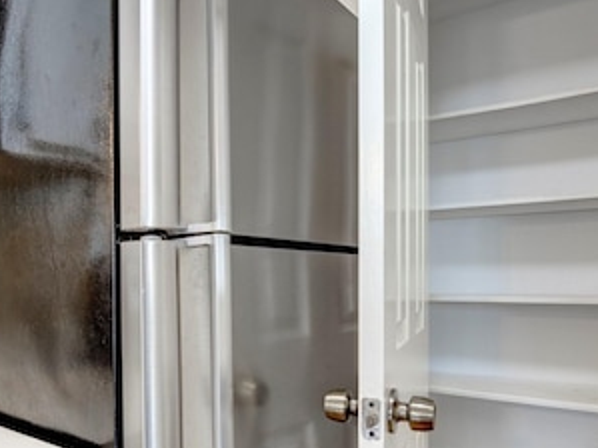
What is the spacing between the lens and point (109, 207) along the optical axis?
73 centimetres

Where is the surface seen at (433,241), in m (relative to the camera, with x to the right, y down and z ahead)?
(0.53, 0.08, 2.21)

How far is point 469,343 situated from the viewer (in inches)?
83.1

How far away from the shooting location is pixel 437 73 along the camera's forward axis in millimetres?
2262

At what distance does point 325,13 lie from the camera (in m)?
1.16

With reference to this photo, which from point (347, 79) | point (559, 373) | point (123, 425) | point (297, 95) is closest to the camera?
point (123, 425)

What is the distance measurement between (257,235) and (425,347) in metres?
0.58

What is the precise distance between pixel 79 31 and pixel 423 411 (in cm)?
74

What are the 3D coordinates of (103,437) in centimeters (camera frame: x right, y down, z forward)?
(-28, 30, 71)

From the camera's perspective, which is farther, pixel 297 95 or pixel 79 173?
pixel 297 95

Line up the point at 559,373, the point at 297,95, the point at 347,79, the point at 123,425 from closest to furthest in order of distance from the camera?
the point at 123,425 < the point at 297,95 < the point at 347,79 < the point at 559,373

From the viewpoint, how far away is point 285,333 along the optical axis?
3.05 feet

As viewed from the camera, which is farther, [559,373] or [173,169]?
[559,373]

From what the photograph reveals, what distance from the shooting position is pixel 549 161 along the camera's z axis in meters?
2.05

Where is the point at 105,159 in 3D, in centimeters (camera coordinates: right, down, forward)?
(-28, -9, 74)

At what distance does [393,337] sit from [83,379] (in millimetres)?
454

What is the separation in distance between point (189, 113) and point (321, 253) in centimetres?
42

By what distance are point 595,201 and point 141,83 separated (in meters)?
1.54

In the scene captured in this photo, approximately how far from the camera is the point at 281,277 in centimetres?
93

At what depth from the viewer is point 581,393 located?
1813 millimetres

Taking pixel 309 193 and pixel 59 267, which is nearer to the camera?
pixel 59 267

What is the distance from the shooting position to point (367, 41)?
2.37ft

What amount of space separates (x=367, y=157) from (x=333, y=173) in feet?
1.41
